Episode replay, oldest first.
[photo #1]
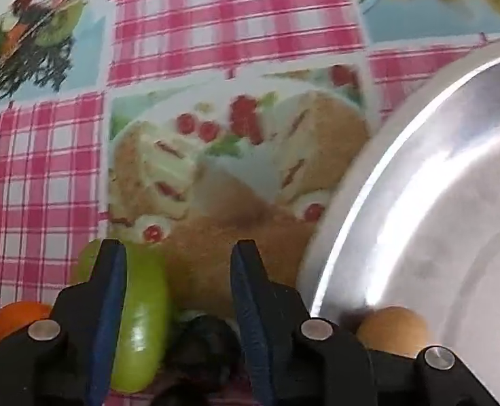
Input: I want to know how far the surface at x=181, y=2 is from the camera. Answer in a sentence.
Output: The estimated depth of the surface at x=181, y=2 from the camera is 0.196 metres.
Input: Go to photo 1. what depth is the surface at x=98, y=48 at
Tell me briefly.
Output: The depth of the surface at x=98, y=48 is 0.198 metres.
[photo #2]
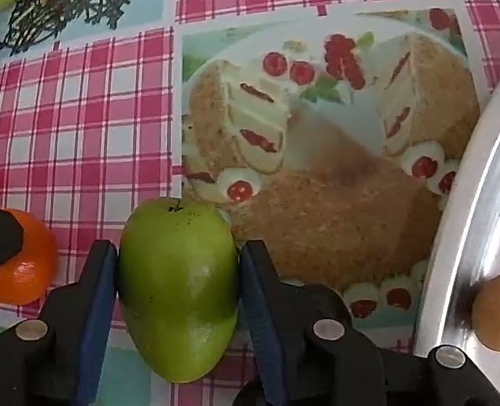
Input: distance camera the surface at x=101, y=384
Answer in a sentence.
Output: In camera coordinates, the surface at x=101, y=384 has a depth of 0.144 metres.
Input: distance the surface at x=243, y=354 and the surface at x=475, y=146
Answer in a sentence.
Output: The surface at x=475, y=146 lies at a distance from the surface at x=243, y=354 of about 0.099 metres.
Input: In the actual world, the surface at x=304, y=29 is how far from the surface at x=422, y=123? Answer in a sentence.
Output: Measured point to point, the surface at x=304, y=29 and the surface at x=422, y=123 are 0.059 metres apart.
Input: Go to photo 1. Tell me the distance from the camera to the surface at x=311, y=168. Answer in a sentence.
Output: The picture puts the surface at x=311, y=168 at a depth of 0.166 metres.
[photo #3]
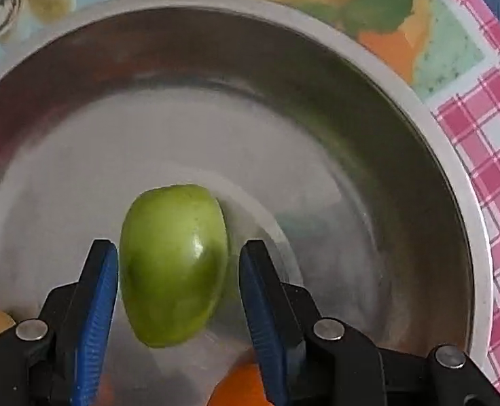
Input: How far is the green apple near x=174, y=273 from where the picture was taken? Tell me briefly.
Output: The depth of the green apple near x=174, y=273 is 0.125 metres.
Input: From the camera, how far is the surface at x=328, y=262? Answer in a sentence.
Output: The distance between the camera and the surface at x=328, y=262 comes out to 0.153 metres.
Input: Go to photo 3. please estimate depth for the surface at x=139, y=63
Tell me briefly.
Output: The surface at x=139, y=63 sits 0.159 metres from the camera.
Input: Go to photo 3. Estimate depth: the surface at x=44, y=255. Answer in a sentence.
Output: Seen from the camera, the surface at x=44, y=255 lies at a depth of 0.171 metres.
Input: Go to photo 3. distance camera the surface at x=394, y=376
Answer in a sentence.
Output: The distance between the lens and the surface at x=394, y=376 is 0.078 metres.
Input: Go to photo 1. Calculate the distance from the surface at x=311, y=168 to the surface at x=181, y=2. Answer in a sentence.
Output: distance from the surface at x=311, y=168 to the surface at x=181, y=2 is roughly 0.112 metres
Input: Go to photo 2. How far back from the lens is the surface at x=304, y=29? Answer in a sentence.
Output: Along the camera's viewing axis, the surface at x=304, y=29 is 0.152 metres out.
